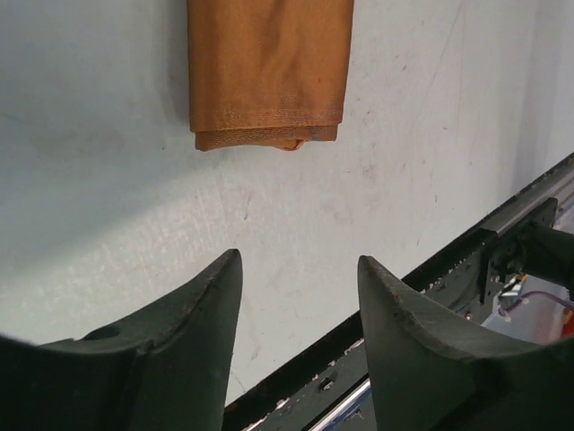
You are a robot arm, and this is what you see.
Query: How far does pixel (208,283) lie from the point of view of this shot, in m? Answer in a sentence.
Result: The depth of pixel (208,283) is 0.109 m.
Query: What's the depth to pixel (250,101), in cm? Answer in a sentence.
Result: From the viewpoint of this photo, pixel (250,101) is 16.2 cm away.
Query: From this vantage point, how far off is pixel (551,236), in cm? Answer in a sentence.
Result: Pixel (551,236) sits 43.3 cm from the camera.
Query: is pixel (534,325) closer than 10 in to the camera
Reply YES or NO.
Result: NO
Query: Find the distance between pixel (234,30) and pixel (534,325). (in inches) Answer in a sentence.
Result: The real-world distance between pixel (234,30) and pixel (534,325) is approximately 27.6 in.
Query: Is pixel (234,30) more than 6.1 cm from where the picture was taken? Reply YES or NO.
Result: YES
